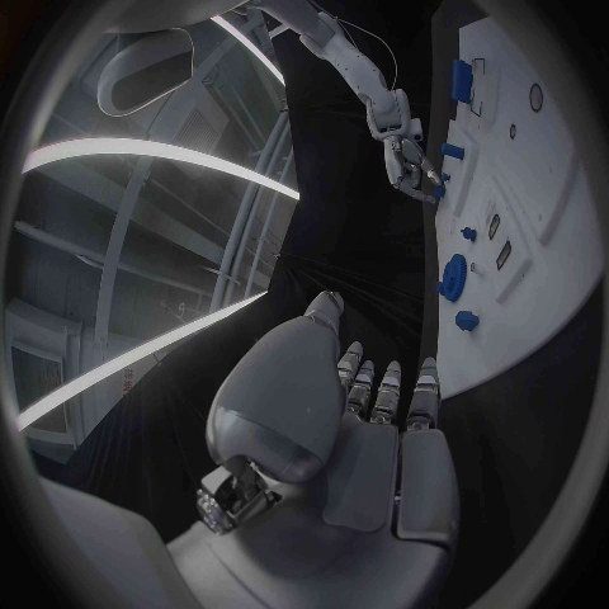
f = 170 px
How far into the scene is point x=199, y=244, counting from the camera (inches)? The depth is 77.2 inches.
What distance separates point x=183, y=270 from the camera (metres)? It's 2.030 metres away.
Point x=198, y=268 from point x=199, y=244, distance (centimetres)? Looks like 39.3 centimetres.
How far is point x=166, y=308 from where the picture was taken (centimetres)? Estimated at 200.0 centimetres.
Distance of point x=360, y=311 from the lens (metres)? About 1.031 metres.
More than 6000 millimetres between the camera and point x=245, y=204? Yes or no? No.
